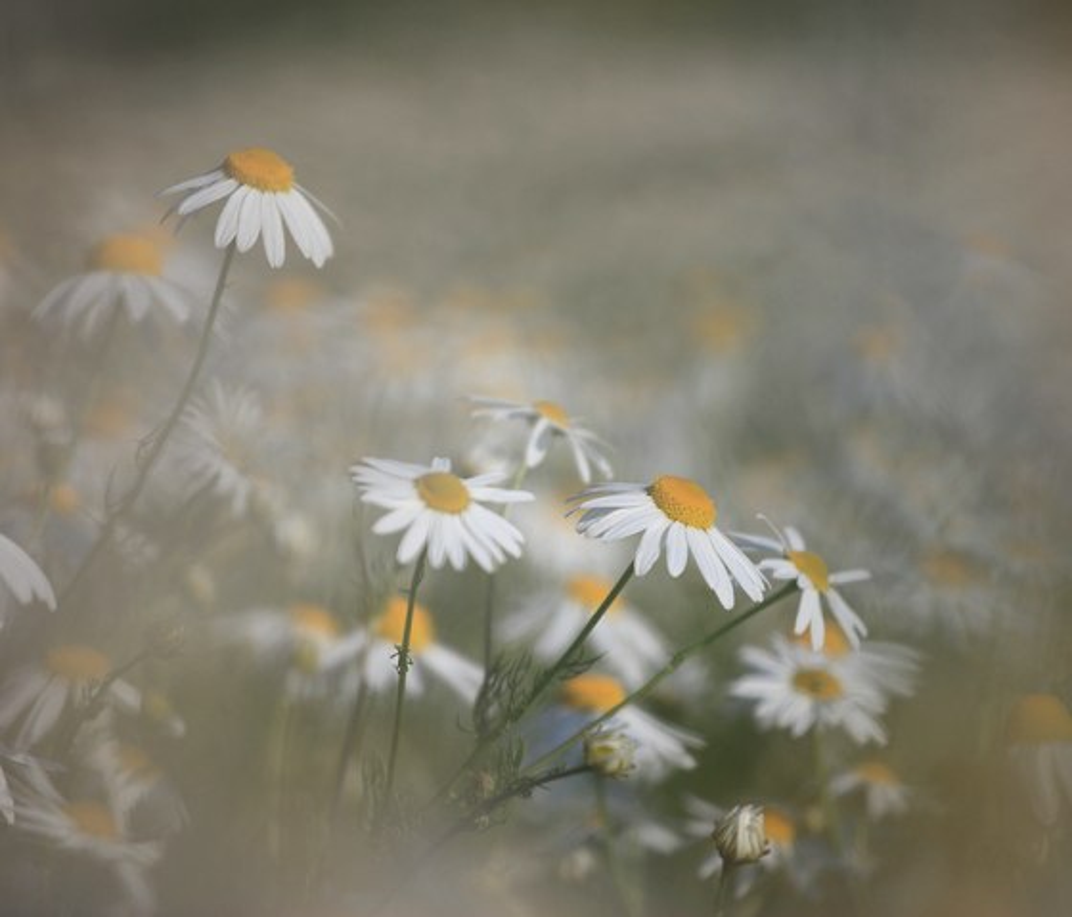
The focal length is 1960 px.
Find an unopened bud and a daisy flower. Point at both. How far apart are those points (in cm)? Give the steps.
Unopened bud: pixel (741, 835), depth ≈ 34.2 cm
Daisy flower: pixel (670, 531), depth ≈ 35.0 cm
Difference in the image plane ≈ 5.4 cm
Depth difference = 35.0 - 34.2 = 0.8 cm
Straight-line distance = √(difference in the image plane² + depth difference²) = √(5.4² + 0.8²) = 5.5 cm
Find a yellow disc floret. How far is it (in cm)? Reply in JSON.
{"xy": [129, 255], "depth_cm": 41.0}
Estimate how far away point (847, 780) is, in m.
0.44
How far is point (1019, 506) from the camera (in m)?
0.55
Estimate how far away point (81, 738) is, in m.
0.37
